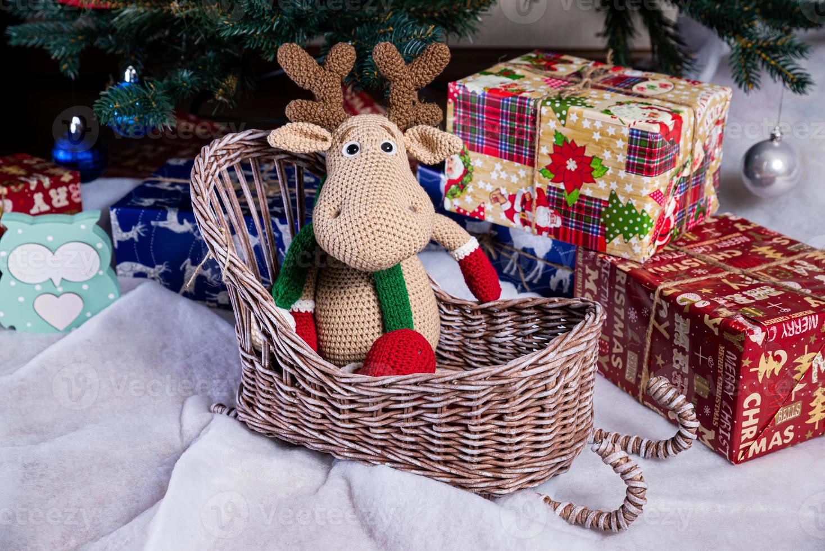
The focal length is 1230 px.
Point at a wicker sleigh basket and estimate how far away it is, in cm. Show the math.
Position in the image: (422, 415)
Edge pixels: (195, 213), (641, 485)
Size in the image = sqrt((641 - 195)^2 + (485 - 213)^2) = 522 px
Actual size: about 39.8 cm
Distance = focal length * actual size / size in the image = 1230 * 39.8 / 522 = 93.8 cm
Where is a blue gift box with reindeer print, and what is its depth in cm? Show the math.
Position in the image: (178, 235)
Edge pixels: (114, 245), (312, 206)
Size in the image = sqrt((312 - 114)^2 + (245 - 206)^2) = 202 px
Actual size: about 20.4 cm
Distance = focal length * actual size / size in the image = 1230 * 20.4 / 202 = 124.2 cm
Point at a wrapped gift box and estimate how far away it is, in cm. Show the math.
Position in the image: (587, 152)
Edge pixels: (449, 130), (719, 164)
Size in the image = sqrt((719 - 449)^2 + (164 - 130)^2) = 272 px
Actual size: about 25.0 cm
Distance = focal length * actual size / size in the image = 1230 * 25.0 / 272 = 113.1 cm
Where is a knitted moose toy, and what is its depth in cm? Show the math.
Position in the image: (370, 218)
Edge pixels: (348, 44), (380, 374)
Size in the image = sqrt((380 - 348)^2 + (374 - 44)^2) = 332 px
Actual size: about 26.1 cm
Distance = focal length * actual size / size in the image = 1230 * 26.1 / 332 = 96.7 cm
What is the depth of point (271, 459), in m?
0.979
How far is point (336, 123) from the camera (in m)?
0.986
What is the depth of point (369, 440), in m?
0.942
